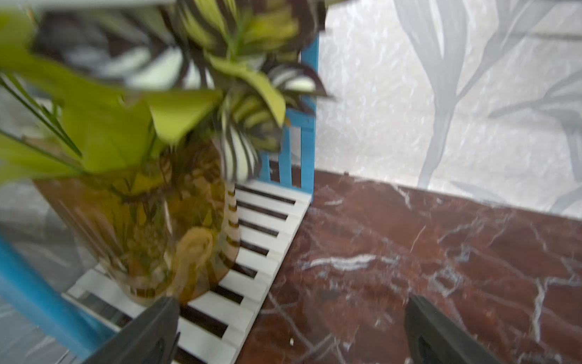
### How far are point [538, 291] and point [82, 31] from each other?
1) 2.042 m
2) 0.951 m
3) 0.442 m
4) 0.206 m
3

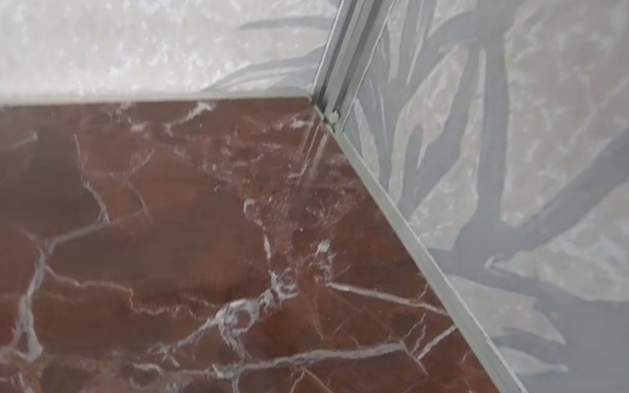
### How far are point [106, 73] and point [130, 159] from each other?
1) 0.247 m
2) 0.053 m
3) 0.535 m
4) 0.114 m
4

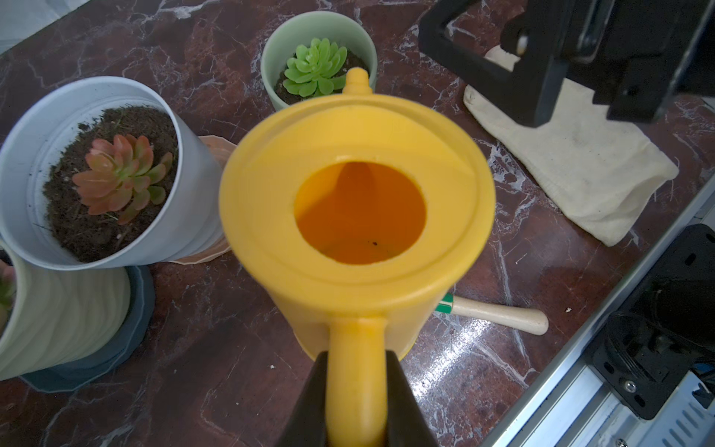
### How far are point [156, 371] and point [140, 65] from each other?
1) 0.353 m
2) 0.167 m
1

